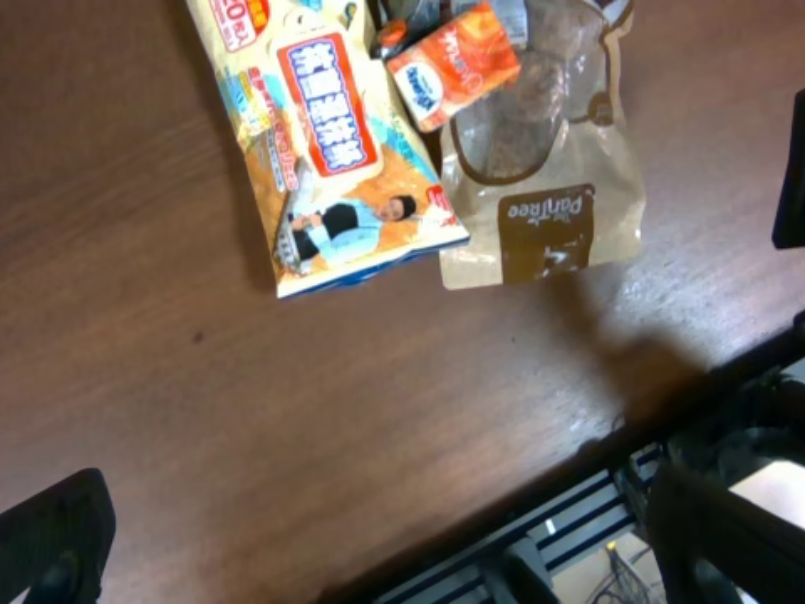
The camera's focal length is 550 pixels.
Straight-line distance, gripper fingertips to the orange packet in inches?
12.8 inches
